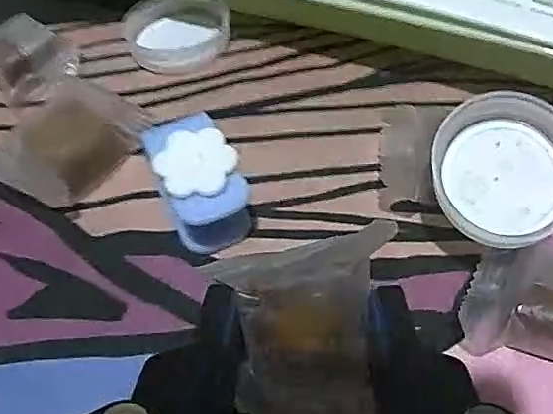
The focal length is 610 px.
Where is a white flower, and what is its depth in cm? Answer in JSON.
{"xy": [193, 164], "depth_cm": 15.8}
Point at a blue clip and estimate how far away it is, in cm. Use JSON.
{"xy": [209, 222], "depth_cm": 15.1}
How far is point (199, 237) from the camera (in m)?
0.164
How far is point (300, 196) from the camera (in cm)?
18.0
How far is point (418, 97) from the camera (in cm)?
20.9
